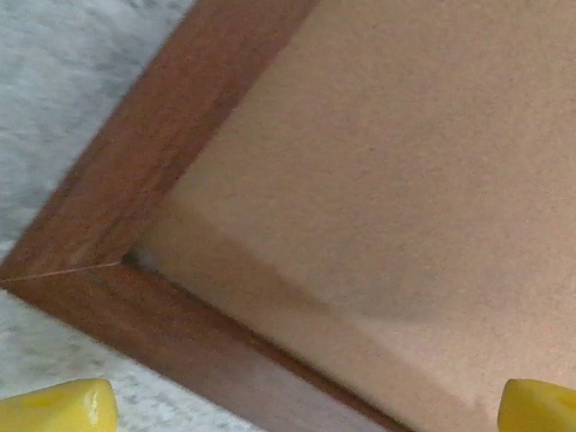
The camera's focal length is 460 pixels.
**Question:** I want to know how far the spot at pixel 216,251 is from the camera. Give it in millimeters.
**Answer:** About 96 millimeters.

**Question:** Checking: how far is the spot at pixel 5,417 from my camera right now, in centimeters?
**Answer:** About 7.3 centimeters.

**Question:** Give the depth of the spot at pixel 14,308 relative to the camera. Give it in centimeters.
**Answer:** About 9.1 centimeters.

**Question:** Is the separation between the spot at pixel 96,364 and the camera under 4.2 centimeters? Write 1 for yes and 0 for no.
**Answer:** 0

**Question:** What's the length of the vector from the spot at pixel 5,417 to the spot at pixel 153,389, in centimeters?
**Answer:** About 3.5 centimeters.

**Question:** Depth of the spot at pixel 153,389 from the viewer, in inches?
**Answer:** About 4.1 inches.

